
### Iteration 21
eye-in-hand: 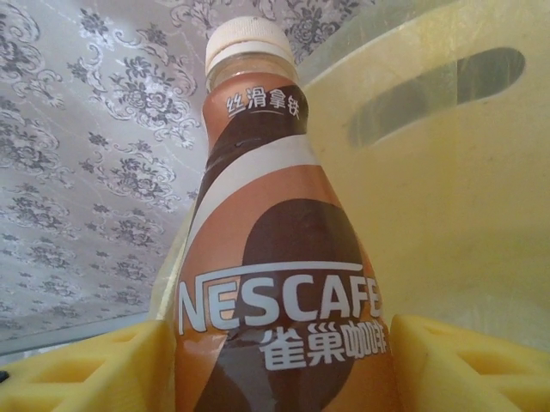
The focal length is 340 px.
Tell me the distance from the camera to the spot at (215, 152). 10.4cm
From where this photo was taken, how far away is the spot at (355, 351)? 7.3cm
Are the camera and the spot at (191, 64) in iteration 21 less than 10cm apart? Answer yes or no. no
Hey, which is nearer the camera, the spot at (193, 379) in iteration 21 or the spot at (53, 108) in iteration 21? the spot at (193, 379) in iteration 21

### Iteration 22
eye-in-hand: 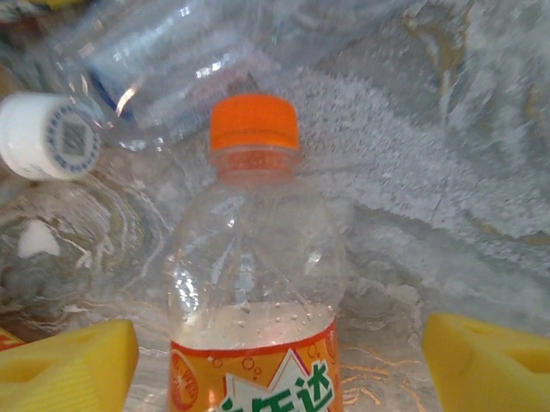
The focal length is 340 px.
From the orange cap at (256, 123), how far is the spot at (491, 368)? 8.4cm
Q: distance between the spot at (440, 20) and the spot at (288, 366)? 14.2cm

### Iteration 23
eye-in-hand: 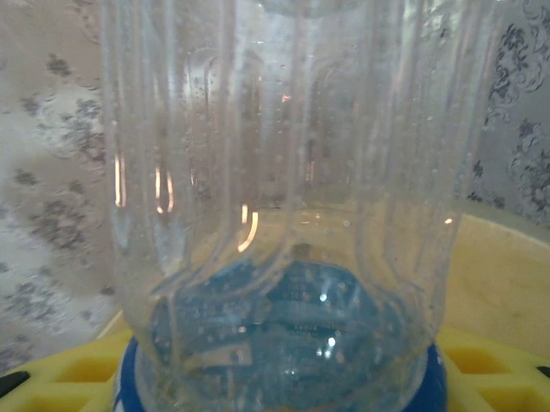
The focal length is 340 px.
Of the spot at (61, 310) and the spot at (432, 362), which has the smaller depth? the spot at (432, 362)
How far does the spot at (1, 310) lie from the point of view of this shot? 29.2cm
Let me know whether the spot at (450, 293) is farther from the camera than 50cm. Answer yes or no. no

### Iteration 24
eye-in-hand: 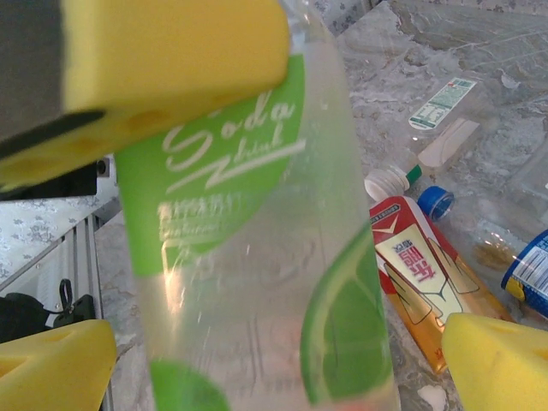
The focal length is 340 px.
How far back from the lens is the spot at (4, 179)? 6.2cm

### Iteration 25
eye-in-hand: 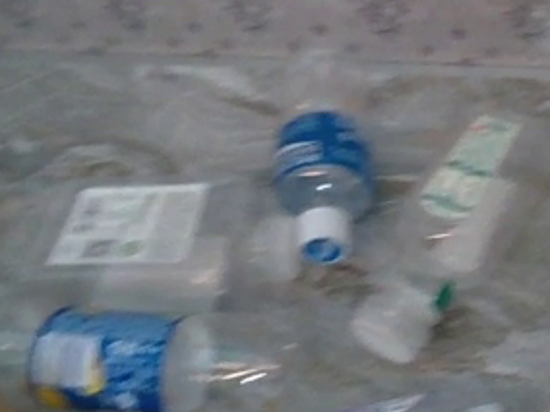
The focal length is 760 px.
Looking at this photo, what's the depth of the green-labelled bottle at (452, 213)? 40.9cm
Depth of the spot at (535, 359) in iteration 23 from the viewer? 6.4cm
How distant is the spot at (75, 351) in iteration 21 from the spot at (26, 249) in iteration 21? 36.2cm
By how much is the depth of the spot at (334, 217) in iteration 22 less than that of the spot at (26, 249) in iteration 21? 22.0cm
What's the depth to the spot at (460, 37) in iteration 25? 57.9cm
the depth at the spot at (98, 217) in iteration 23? 27.7cm
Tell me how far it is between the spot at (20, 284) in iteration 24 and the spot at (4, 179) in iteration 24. 74.3cm
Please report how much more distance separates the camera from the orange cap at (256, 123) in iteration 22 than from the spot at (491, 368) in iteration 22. 3.8cm
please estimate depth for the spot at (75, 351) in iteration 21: 7.2cm
